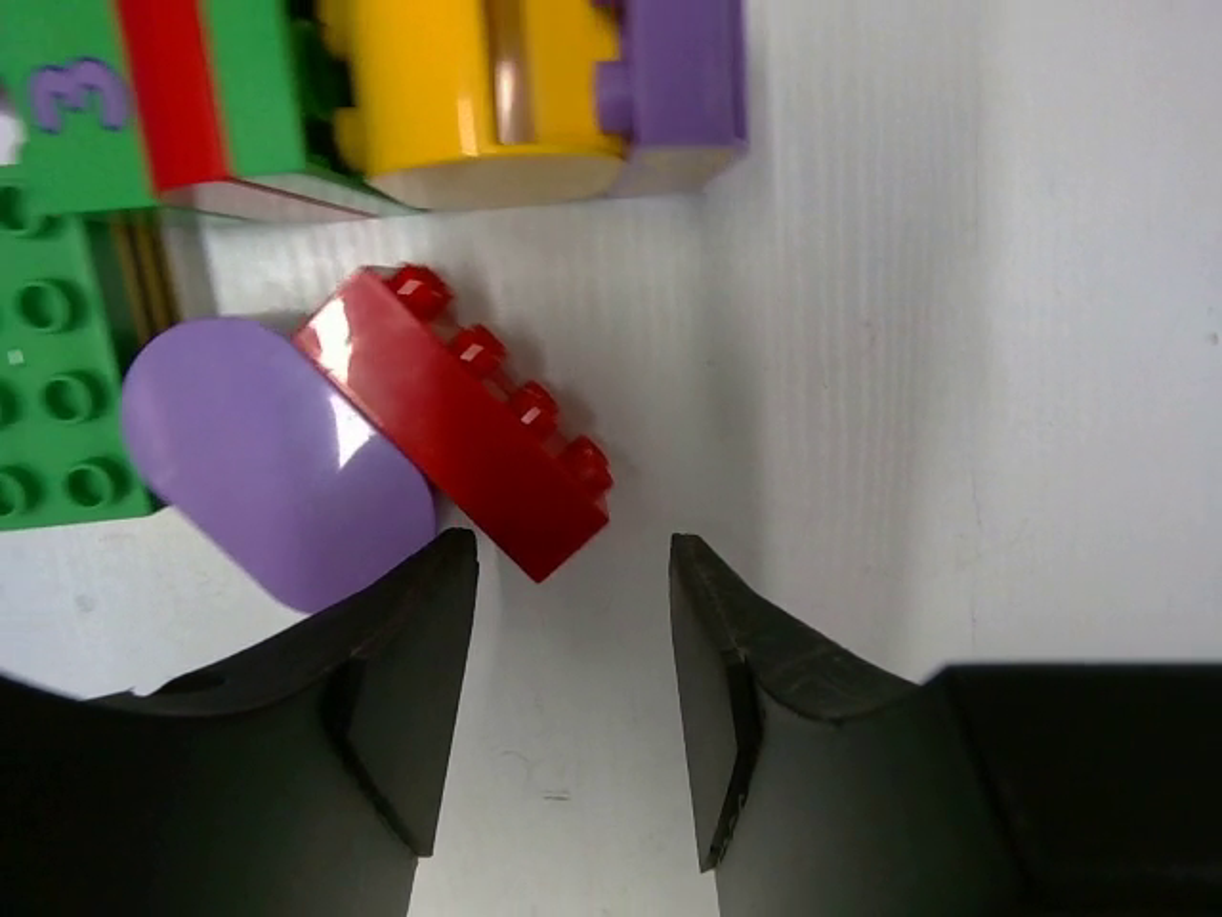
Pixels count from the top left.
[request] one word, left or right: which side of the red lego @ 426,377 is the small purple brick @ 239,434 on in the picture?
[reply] Left.
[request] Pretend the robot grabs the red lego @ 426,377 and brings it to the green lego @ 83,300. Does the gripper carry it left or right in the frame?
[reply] Left.
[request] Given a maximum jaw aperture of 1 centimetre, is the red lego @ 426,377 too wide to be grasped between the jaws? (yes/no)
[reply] Yes.
